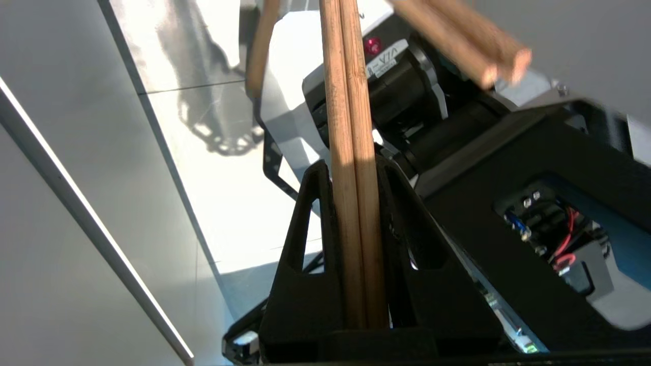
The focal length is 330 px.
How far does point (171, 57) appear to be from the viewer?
68.2cm

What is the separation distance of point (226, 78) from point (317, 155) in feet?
0.976

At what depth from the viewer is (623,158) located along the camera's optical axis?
0.797ft

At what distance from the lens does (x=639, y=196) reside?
8.73 inches

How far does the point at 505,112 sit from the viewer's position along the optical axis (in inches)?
14.84

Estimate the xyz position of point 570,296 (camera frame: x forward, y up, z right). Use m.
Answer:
(0.214, -0.073, 0.163)

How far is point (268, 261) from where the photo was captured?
45.56 inches

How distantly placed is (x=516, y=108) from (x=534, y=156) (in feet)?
0.315

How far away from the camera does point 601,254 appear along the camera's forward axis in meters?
0.380

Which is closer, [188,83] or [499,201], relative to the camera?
[499,201]

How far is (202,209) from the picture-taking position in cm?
94.1

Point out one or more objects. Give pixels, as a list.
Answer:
- chopsticks (351, 153)

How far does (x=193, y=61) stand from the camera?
0.696m

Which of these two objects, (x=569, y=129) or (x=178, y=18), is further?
(x=178, y=18)

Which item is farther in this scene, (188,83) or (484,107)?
(188,83)

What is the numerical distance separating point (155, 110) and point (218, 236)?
0.438 m

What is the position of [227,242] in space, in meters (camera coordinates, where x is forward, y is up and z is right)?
(1.048, -0.180, -0.307)

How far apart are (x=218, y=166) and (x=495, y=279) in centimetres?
75.2
